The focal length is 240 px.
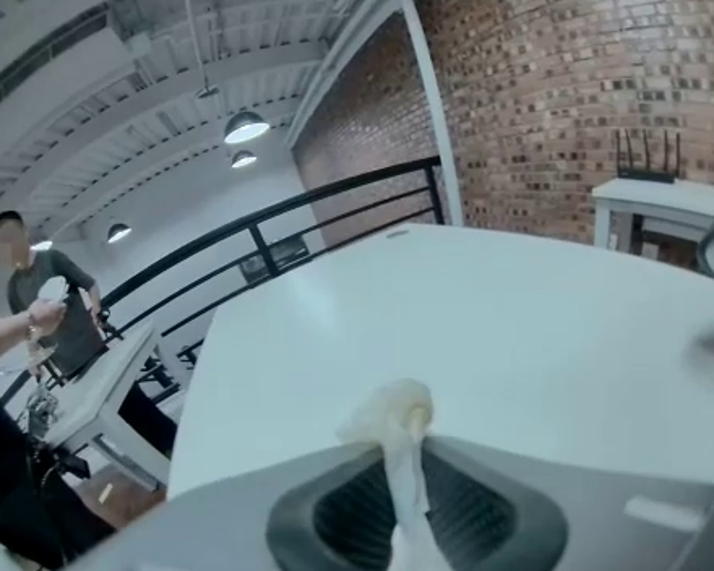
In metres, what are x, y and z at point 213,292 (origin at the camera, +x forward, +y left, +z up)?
(4.706, 2.905, -0.093)

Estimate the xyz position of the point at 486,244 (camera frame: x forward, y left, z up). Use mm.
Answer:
(400, -228, 79)

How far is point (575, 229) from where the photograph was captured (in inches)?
44.32

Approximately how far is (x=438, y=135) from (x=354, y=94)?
151.2cm

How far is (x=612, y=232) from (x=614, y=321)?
142.6 cm

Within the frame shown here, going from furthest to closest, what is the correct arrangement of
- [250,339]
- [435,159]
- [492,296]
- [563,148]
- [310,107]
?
[310,107], [435,159], [563,148], [250,339], [492,296]

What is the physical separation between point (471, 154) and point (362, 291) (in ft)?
5.79

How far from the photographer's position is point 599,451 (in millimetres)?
78

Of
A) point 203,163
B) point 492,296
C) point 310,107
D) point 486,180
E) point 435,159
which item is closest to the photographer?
point 492,296

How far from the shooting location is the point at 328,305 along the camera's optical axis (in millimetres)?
383

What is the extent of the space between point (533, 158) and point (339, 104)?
2.56 meters

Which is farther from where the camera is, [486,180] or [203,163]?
[203,163]

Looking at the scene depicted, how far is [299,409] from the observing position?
203mm

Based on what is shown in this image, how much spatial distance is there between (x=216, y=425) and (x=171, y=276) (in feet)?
19.51

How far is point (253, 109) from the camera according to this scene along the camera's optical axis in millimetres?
3765

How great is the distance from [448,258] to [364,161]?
2977mm

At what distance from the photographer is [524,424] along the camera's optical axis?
4.62 inches

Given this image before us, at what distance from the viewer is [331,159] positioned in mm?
3749

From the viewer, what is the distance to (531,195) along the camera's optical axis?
1315mm

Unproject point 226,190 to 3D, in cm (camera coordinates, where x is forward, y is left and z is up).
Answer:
(510.5, 288.9, 211.4)

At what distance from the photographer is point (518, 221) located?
148.8 centimetres

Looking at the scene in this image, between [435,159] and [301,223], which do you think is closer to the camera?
[435,159]

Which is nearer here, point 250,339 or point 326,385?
point 326,385
